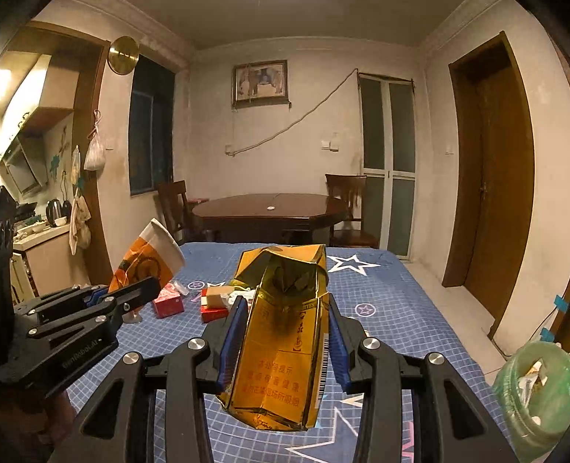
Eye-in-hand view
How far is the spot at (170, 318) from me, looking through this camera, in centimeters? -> 37.3 centimeters
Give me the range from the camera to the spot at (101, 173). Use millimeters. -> 1136 millimeters
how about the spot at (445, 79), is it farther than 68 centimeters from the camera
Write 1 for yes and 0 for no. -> 1
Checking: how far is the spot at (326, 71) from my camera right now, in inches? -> 80.4 inches
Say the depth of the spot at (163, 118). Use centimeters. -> 195.2 centimeters
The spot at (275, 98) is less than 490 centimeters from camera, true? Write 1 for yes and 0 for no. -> 1
